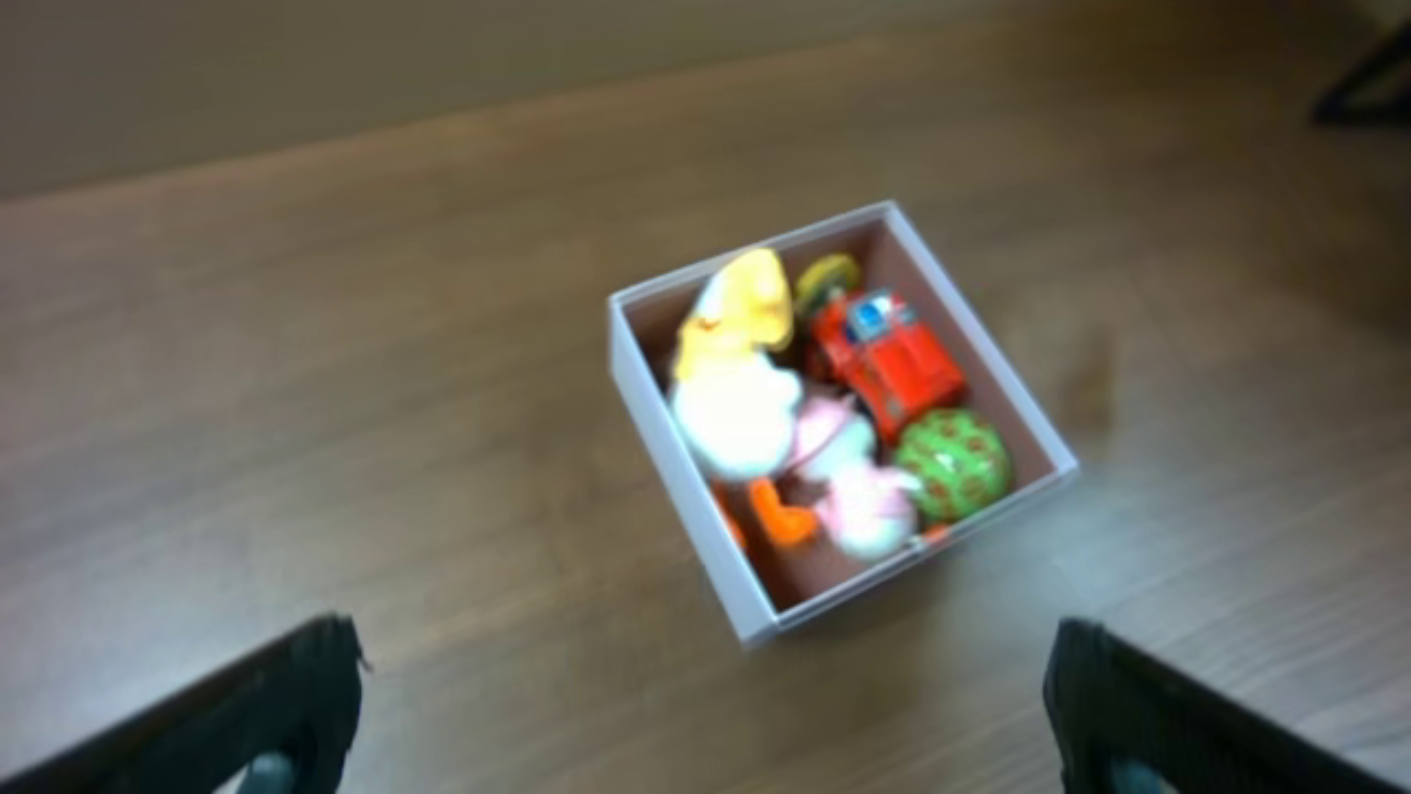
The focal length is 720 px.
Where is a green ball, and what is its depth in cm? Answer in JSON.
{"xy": [953, 455], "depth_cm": 39.5}
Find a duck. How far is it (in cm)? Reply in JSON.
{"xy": [733, 398], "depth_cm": 39.1}
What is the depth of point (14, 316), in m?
0.445
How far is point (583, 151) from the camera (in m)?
0.549
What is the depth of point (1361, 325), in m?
0.557
